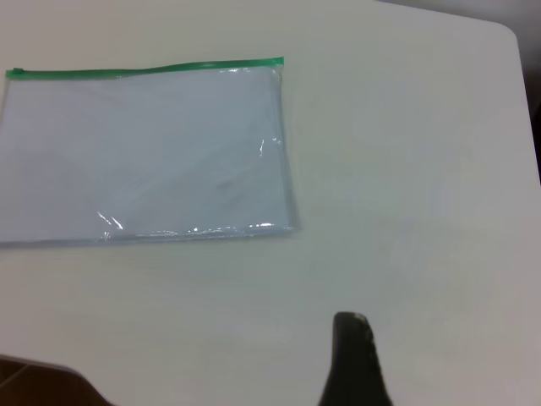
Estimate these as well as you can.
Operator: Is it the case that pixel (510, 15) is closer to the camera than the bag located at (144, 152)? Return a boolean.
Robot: false
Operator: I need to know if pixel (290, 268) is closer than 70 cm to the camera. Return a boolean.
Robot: true
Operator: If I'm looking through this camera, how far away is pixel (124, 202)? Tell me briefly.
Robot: The z-distance from the camera to pixel (124, 202) is 52.3 cm.
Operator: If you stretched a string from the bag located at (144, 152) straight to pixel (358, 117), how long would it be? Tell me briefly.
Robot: A string stretched from the bag located at (144, 152) to pixel (358, 117) would measure 25.1 cm.
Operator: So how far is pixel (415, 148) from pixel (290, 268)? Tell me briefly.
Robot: A string stretched from pixel (415, 148) to pixel (290, 268) would measure 21.6 cm.
